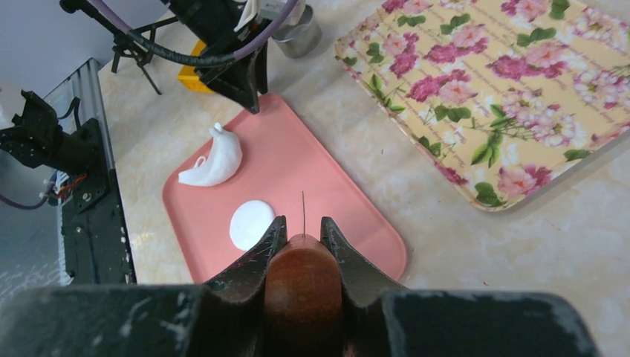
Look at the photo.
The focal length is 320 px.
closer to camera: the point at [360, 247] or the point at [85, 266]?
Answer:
The point at [360, 247].
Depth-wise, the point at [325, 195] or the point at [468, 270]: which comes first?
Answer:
The point at [468, 270].
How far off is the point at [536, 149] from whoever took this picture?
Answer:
About 294mm.
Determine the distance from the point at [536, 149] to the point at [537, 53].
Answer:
About 110mm.
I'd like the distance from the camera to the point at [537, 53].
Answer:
About 327mm.
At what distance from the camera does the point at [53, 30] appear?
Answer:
About 660mm.
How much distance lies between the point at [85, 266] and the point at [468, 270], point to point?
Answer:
About 512mm.
